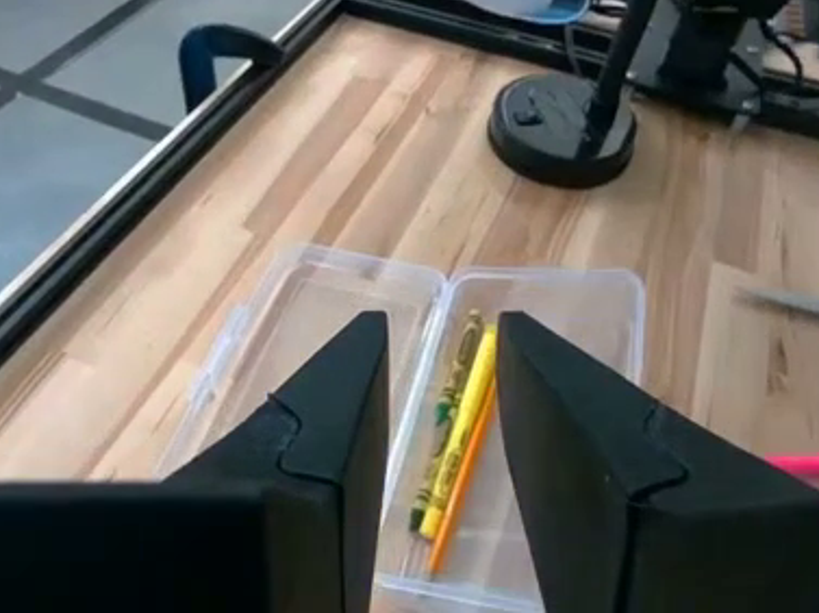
Along the tool axis, the yellow pencil @ (452, 444) sits beyond the tool tip by 0.247 m.
The left/right displacement of the yellow pencil @ (452, 444) relative to the tool tip is 0.028 m to the right.
The gripper's vertical error to the yellow pencil @ (452, 444), expressed in its own frame, is 0.204 m down.
